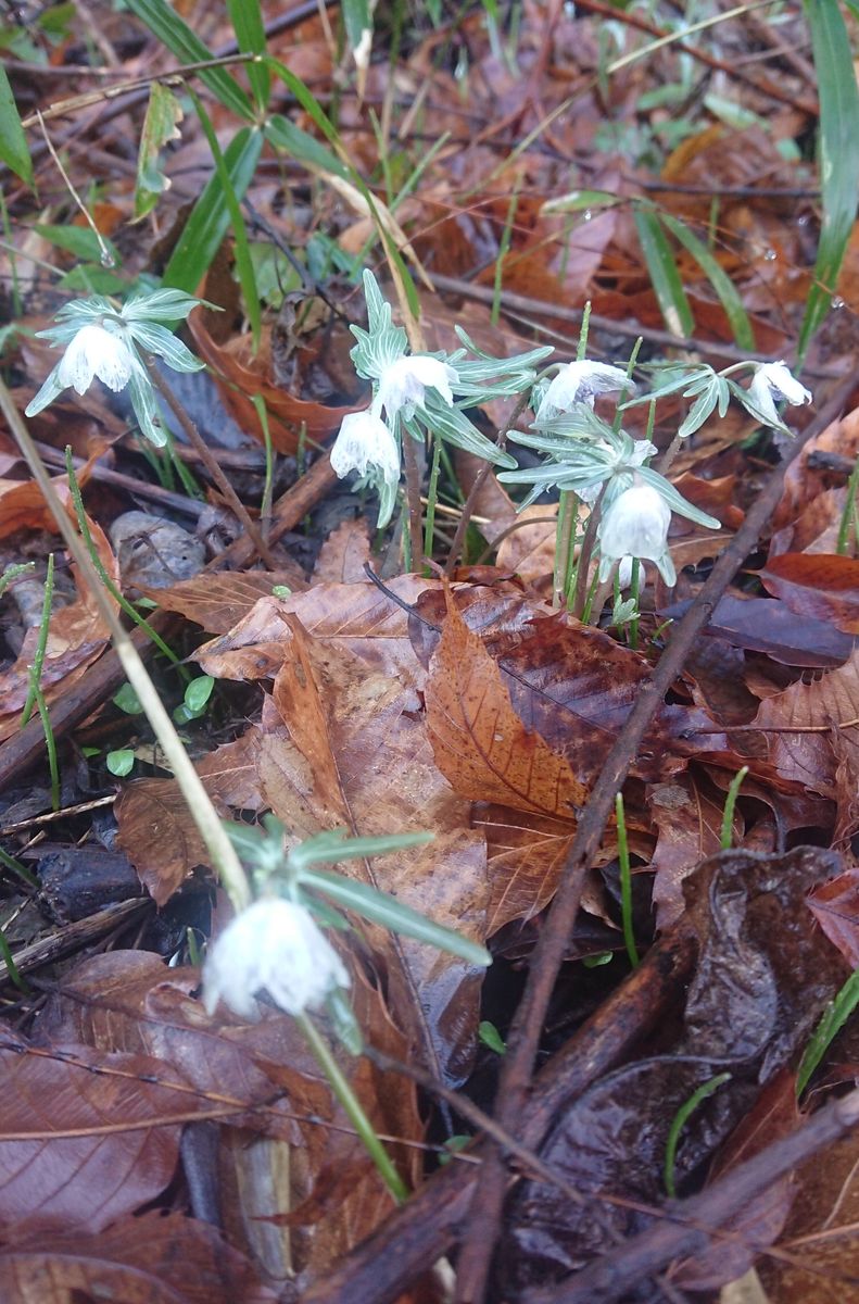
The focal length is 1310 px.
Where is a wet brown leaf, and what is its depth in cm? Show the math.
Position in the image: (489, 732)
Opposite edges: (437, 650), (561, 816)
Size in pixels = sqrt((561 - 437)^2 + (816 - 650)^2) = 207 px
True size ≈ 4.8 cm
Distance = focal length * true size / size in pixels = 1310 * 4.8 / 207 = 30.4 cm
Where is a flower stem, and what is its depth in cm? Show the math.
Position in the image: (353, 1110)
Opposite edges: (301, 1016), (405, 1199)
Size in pixels = sqrt((405 - 301)^2 + (1199 - 1016)^2) = 210 px
True size ≈ 3.7 cm
Distance = focal length * true size / size in pixels = 1310 * 3.7 / 210 = 23.1 cm
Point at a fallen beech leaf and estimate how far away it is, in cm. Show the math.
Position in the image: (369, 795)
Opposite edges: (291, 615), (467, 1069)
Size in pixels = sqrt((467 - 291)^2 + (1069 - 615)^2) = 487 px
True size ≈ 11.6 cm
Distance = focal length * true size / size in pixels = 1310 * 11.6 / 487 = 31.2 cm
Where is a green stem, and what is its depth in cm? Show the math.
Position in the image: (108, 576)
Opposite edges: (65, 446), (186, 680)
Size in pixels = sqrt((186 - 65)^2 + (680 - 446)^2) = 263 px
True size ≈ 6.9 cm
Distance = focal length * true size / size in pixels = 1310 * 6.9 / 263 = 34.4 cm
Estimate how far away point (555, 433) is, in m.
0.312
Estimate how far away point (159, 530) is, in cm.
41.0
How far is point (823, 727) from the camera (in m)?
0.333
